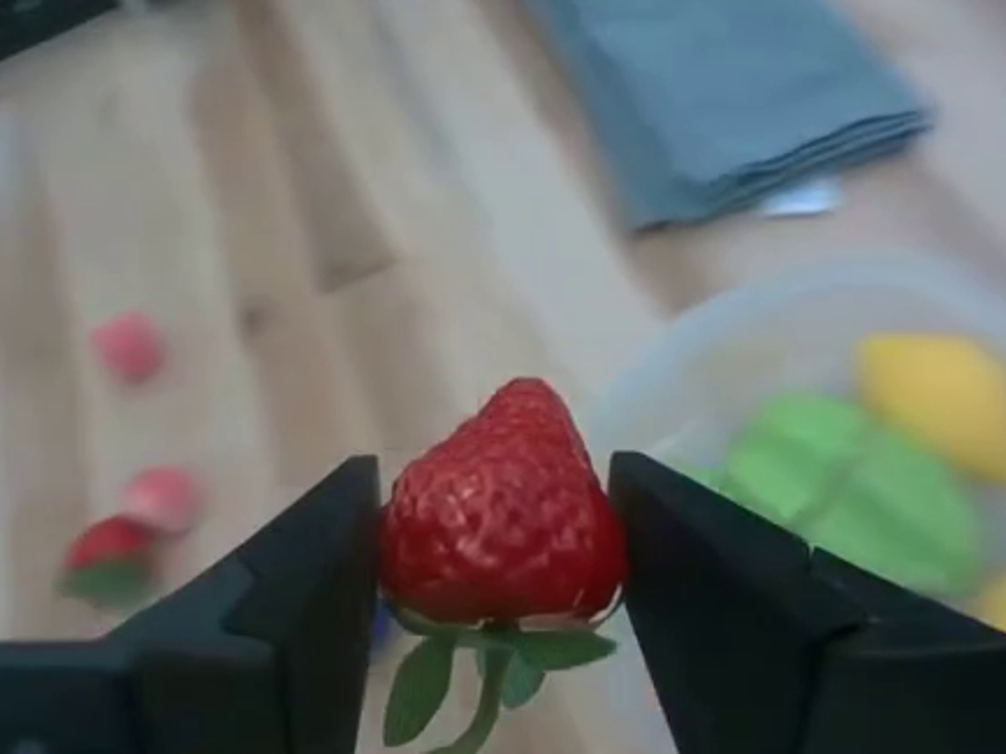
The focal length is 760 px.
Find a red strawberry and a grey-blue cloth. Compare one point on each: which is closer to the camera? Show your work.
Red strawberry: pixel (501, 530), depth: about 8.7 cm
Grey-blue cloth: pixel (742, 96), depth: about 33.9 cm
Comparison: 8.7 < 33.9
Closer to the camera: red strawberry
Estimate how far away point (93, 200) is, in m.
0.429
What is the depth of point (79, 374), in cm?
37.6
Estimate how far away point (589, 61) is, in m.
0.374
